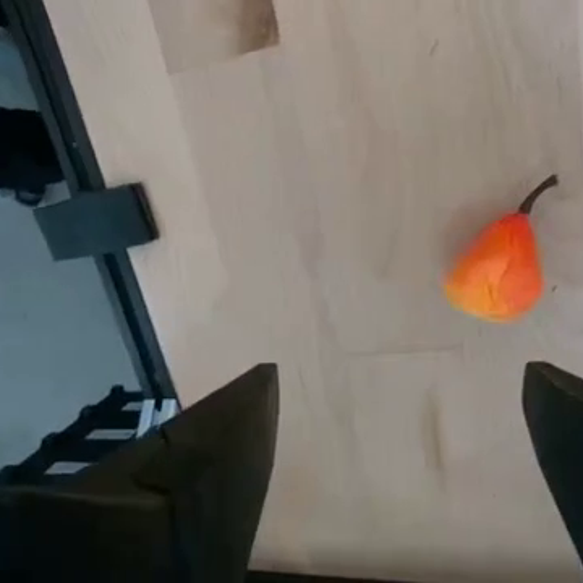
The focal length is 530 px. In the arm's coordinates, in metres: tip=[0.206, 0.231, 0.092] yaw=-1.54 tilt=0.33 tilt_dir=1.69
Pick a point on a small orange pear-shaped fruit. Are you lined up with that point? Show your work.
Small orange pear-shaped fruit: pixel (493, 284)
Where the gripper would land: (454, 272)
Error right in the picture: about 0.013 m
Error up in the picture: about -0.001 m
Picture right, in the arm's axes = (cos(yaw), sin(yaw)) = (cos(-1.54), sin(-1.54)) = (0.031, -1.000)
Picture up, in the arm's axes = (-sin(yaw), cos(yaw)) = (1.000, 0.031)
Move = error right * picture right + error up * picture up = 0.013 * (0.031, -1.000) + (-0.001) * (1.000, 0.031) = (-0.001, -0.013) m
New position = tip + move = (0.206, 0.231) + (-0.001, -0.013) = (0.205, 0.218) m
Length of the move = sqrt((-0.001)^2 + (-0.013)^2) = 0.013 m
Lined up (within 0.02 m)? 0.013 < 0.02, so yes
